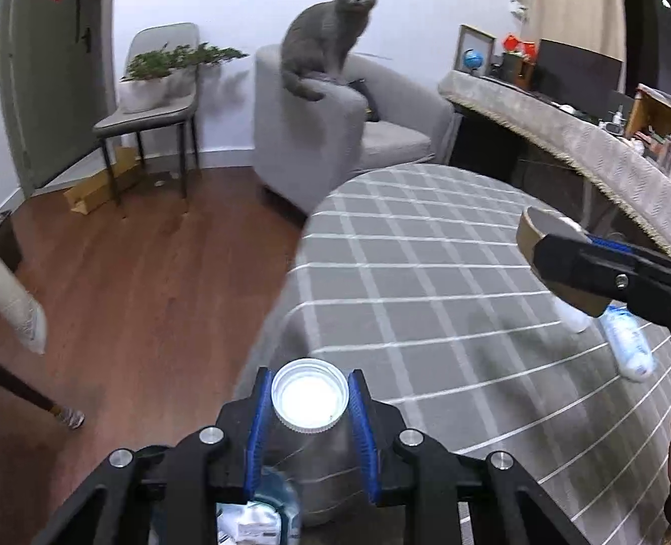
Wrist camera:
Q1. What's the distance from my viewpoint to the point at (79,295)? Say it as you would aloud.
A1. seventy-six centimetres

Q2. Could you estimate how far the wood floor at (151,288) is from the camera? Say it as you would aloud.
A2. eighty-three centimetres

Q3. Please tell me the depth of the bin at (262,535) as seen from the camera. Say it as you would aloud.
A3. forty centimetres

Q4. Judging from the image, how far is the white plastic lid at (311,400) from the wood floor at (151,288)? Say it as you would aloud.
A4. ninety centimetres

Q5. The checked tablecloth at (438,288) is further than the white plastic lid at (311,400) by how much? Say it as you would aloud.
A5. eight centimetres

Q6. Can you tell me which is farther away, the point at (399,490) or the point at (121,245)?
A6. the point at (121,245)

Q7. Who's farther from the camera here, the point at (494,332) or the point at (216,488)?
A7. the point at (494,332)

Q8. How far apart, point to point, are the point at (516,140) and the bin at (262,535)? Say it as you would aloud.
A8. one hundred ninety-eight centimetres

